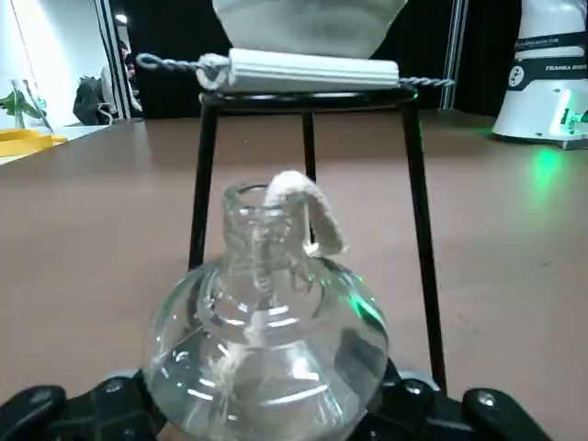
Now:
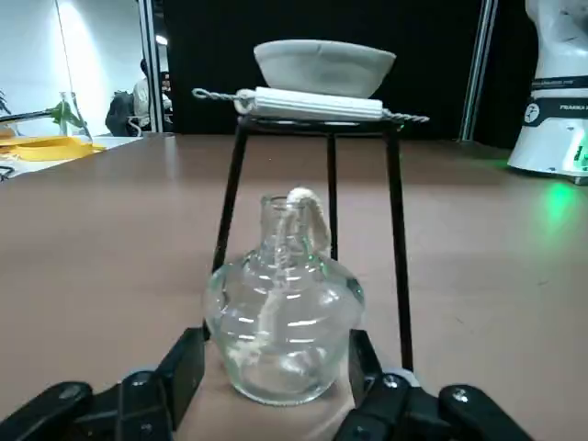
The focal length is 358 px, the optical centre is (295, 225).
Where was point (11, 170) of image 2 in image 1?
out of view
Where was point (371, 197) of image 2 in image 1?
[355, 177]
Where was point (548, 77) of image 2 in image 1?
[532, 36]
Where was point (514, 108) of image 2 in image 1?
[498, 72]
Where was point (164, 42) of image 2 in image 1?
[124, 20]
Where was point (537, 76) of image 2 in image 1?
[520, 36]
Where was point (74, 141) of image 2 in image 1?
[32, 134]
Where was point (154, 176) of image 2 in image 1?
[121, 169]
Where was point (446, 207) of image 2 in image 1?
[434, 183]
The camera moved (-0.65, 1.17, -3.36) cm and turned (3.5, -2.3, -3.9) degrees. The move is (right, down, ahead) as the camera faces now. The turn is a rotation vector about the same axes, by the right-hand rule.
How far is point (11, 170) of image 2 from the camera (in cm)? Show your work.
Same point in image 1: out of view, so can't triangulate
Depth by eye ≈ 65.7 cm
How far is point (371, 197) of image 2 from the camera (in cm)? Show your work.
Same point in image 1: (355, 177)
Lens distortion: small
Corrected for the turn = (355, 177) rotated by (-3.5, 2.3, 3.9) degrees = (372, 203)
Parallax in y = 203 − 197 = 6 px, too small to triangulate
Depth by eye ≈ 52.8 cm
